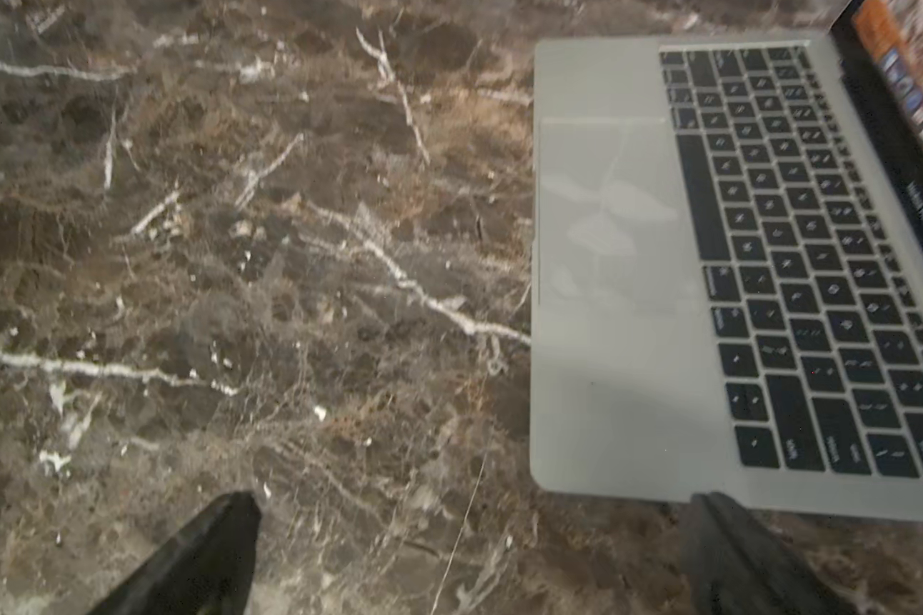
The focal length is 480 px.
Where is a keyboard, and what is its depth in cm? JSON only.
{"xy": [841, 398], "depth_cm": 22.6}
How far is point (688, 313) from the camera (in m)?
0.256
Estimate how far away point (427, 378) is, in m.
0.258
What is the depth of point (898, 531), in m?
0.206
